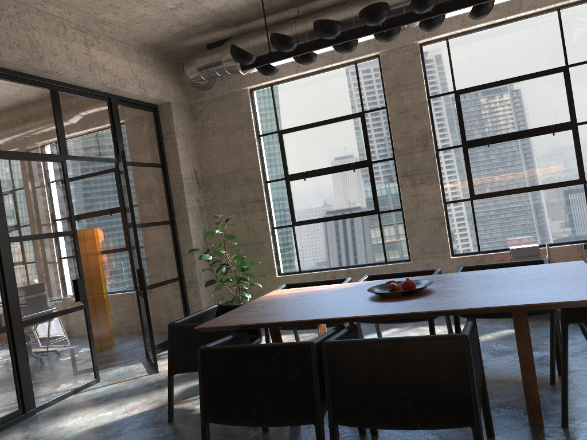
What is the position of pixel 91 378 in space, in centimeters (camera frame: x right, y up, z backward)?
(-204, -160, -513)

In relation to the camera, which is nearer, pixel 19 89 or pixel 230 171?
pixel 19 89

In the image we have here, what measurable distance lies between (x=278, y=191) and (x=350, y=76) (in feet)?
5.64

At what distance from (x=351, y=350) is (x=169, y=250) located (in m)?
4.59

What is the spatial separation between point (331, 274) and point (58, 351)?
3.22 m

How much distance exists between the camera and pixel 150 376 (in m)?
5.12

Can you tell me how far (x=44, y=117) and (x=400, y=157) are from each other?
389 centimetres

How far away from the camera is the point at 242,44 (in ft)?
19.4

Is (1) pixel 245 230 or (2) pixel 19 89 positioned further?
(1) pixel 245 230

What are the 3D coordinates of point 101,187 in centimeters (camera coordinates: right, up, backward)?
(-296, 50, -785)

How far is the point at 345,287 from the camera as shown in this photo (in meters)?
4.01

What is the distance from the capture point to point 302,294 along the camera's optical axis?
400 centimetres

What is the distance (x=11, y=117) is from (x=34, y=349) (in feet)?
7.01

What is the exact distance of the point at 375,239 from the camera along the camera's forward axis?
630 cm

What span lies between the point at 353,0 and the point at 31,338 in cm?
464

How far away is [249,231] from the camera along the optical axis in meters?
6.87

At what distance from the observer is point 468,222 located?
19.3 ft

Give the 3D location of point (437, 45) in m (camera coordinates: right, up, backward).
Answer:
(1.66, 2.02, -5.89)

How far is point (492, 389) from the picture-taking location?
3465 mm

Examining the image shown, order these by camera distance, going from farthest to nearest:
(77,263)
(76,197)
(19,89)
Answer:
(76,197), (77,263), (19,89)

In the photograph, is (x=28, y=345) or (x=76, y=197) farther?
(x=76, y=197)

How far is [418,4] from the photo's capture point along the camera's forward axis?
302 cm

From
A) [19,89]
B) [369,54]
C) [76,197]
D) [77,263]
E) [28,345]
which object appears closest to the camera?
[28,345]
